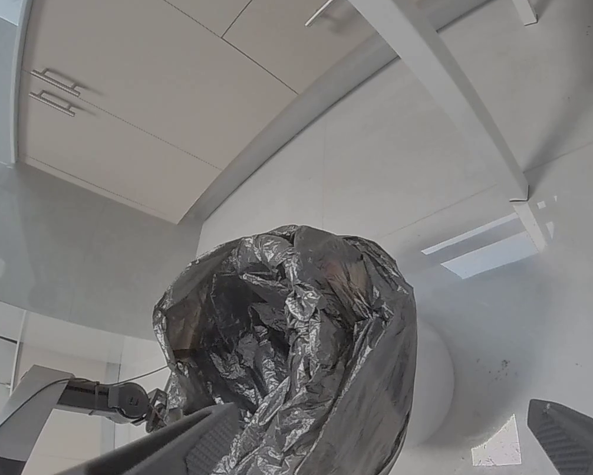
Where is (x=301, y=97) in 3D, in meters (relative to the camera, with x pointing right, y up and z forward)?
(0.002, 0.370, 0.787)

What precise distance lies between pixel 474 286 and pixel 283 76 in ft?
2.016

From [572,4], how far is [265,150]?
87.0 centimetres

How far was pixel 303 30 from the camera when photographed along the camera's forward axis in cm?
58.0

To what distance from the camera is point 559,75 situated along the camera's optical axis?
30.9cm

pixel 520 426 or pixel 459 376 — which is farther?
pixel 459 376

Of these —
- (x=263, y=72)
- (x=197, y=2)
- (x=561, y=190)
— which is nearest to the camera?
(x=561, y=190)

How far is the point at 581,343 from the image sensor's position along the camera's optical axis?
0.207 meters

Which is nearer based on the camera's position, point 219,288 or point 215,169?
point 219,288

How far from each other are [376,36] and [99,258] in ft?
3.573

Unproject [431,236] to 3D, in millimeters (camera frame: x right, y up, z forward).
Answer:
(194, 3, 411)

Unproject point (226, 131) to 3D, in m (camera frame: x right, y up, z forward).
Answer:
(-0.201, 0.290, 0.843)

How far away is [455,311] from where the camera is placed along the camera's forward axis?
34.1 centimetres

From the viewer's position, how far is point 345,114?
0.733m

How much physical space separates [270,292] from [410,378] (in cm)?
15.7

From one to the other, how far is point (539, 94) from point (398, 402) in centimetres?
46.1

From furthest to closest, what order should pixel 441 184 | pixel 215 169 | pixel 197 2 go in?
pixel 215 169 → pixel 197 2 → pixel 441 184

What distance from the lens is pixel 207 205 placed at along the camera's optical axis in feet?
4.120

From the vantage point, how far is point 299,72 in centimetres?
67.0

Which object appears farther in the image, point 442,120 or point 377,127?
point 377,127

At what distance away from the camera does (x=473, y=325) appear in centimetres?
31.4

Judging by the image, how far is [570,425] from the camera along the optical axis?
0.159ft

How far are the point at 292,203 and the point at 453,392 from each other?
1.892ft
